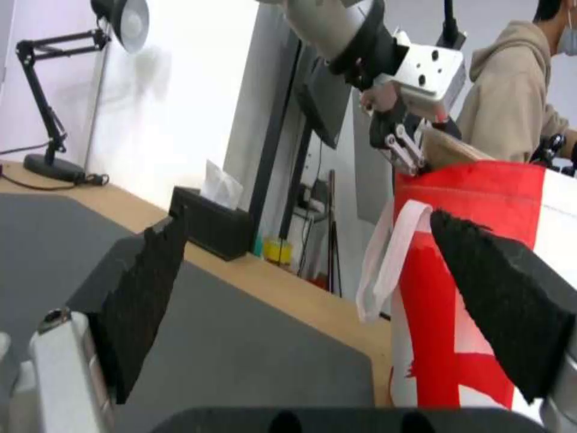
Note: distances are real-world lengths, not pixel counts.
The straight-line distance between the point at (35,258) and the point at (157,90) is 26 in.
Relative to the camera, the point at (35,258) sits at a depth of 18 in.
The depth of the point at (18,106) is 44 in.
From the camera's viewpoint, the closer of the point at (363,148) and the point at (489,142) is the point at (489,142).
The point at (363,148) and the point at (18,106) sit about 69 in from each other.
